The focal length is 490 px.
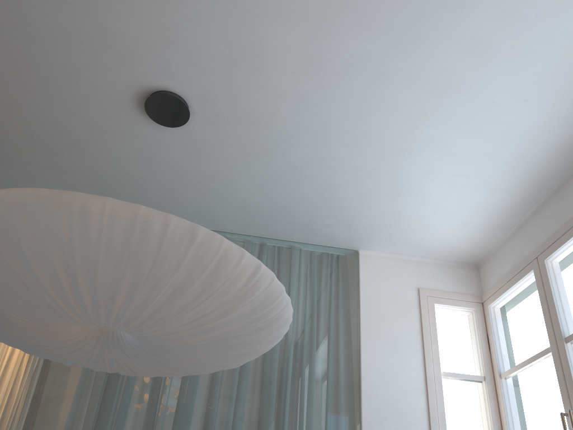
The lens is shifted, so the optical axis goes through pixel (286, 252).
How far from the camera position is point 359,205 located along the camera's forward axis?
10.8 ft

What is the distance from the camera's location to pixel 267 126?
2.73 m

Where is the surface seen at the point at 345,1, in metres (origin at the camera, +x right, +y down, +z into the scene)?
(0.25, -1.06, 2.09)

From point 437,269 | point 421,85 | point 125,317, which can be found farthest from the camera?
point 437,269

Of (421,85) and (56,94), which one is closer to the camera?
(421,85)

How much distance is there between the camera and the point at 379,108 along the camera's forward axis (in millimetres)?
2568

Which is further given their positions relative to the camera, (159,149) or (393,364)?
(393,364)

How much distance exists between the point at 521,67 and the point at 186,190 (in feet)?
6.71

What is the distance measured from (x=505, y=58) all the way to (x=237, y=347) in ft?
5.81

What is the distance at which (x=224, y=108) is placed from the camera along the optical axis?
8.64 ft

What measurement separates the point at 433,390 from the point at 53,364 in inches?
94.9

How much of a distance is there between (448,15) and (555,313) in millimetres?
1775

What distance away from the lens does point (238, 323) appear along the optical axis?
1810 mm

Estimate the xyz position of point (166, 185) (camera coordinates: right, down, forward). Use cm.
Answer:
(-78, -44, 323)

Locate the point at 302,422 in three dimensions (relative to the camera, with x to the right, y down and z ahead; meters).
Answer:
(0.10, 1.05, 3.05)

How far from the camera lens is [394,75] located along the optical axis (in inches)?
93.9

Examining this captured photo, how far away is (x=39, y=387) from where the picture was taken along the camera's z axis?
2.91 metres

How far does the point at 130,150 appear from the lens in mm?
2969

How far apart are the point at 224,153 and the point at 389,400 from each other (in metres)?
1.88

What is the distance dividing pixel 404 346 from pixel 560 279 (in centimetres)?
3520

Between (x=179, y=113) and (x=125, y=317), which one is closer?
(x=125, y=317)

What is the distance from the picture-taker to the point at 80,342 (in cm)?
201

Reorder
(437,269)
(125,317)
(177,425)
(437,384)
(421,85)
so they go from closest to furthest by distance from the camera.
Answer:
(125,317)
(421,85)
(177,425)
(437,384)
(437,269)
